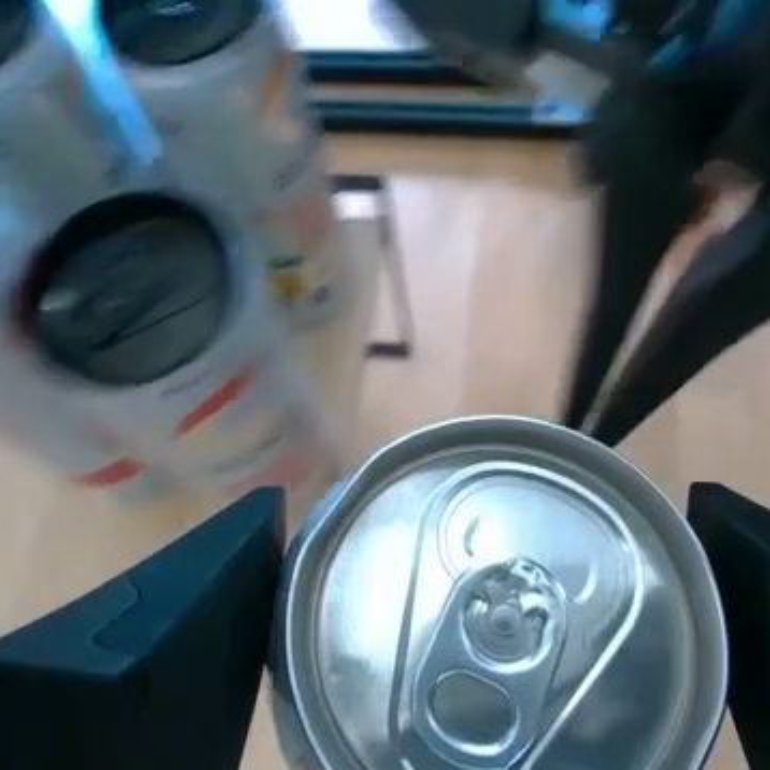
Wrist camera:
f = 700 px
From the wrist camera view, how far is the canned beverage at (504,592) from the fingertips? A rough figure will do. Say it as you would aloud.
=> one inch
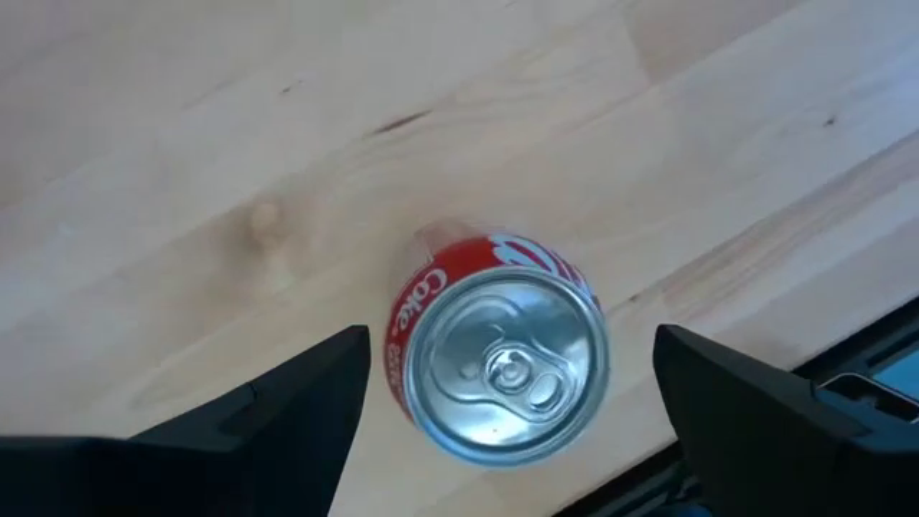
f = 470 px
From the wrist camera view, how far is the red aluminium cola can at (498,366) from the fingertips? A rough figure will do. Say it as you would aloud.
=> one inch
